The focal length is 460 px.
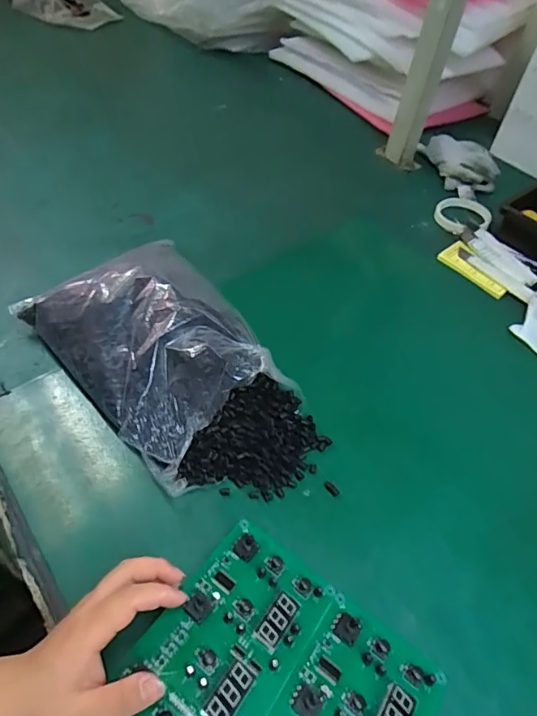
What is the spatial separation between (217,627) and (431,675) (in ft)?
0.553

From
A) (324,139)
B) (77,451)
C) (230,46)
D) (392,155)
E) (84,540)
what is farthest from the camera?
(230,46)

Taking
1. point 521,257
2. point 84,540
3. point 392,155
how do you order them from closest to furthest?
point 84,540 < point 521,257 < point 392,155

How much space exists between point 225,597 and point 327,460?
6.47 inches

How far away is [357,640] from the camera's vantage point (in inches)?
14.40

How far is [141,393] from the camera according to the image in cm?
43.5

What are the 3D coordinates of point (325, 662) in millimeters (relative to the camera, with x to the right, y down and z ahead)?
(43, 230, 351)

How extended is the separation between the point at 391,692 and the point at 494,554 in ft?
0.535

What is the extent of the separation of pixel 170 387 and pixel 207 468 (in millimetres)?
86

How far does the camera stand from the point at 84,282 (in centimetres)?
53.5

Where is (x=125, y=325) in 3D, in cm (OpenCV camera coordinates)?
(-15.0, -3.3, 48.5)

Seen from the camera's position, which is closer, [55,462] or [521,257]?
[55,462]

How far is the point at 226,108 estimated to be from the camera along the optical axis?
1.026m

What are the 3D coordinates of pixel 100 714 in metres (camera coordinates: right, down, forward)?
(-0.104, 0.219, 0.286)

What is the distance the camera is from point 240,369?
42.9 centimetres

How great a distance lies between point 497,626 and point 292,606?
0.175 meters

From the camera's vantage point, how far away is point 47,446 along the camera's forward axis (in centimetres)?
46.4

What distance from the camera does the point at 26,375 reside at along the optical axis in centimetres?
51.5

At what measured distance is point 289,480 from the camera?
453 millimetres

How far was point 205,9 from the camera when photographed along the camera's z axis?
1.081 m

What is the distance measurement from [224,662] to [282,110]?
3.416 feet

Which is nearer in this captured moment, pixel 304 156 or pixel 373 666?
pixel 373 666

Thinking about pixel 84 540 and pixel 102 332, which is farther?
pixel 102 332
